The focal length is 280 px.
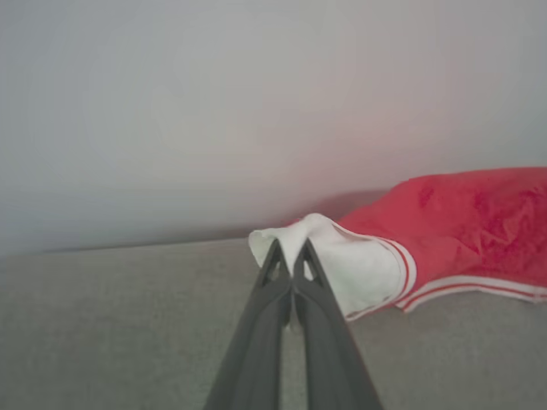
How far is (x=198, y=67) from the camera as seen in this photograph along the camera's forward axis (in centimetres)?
24.0

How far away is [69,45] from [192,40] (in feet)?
0.311

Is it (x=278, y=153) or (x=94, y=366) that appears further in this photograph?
(x=278, y=153)

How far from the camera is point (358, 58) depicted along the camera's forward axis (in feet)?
0.775

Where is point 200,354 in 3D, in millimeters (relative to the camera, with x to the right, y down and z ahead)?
(-52, 109, 209)

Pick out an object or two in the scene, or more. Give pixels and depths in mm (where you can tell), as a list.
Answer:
- pale wall (162, 113): 277 mm
- garment (493, 228)

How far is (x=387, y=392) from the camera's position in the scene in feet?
0.663

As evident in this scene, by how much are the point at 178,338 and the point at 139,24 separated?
0.774 feet

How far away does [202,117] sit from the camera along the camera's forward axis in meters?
0.283

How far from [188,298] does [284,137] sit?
0.605 ft

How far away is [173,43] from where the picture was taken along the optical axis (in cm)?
22.3

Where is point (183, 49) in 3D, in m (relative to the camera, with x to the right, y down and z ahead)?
(-0.072, -0.125, 0.228)

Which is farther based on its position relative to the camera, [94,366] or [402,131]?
[402,131]

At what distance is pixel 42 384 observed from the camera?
0.190m

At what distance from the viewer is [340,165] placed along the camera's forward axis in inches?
13.70

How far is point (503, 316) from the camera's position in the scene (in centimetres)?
25.5

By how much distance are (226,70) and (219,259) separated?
16.9cm
